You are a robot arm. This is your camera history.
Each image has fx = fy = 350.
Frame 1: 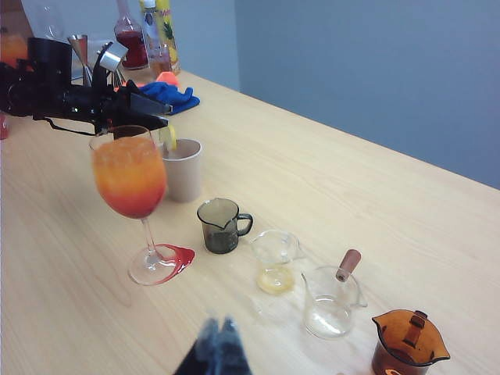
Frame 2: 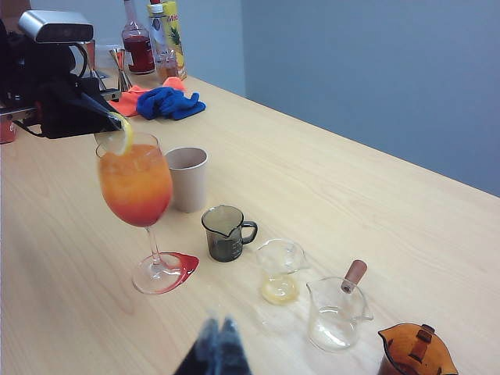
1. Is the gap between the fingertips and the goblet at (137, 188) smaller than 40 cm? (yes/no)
Yes
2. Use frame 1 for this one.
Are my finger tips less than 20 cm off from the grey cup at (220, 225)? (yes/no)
No
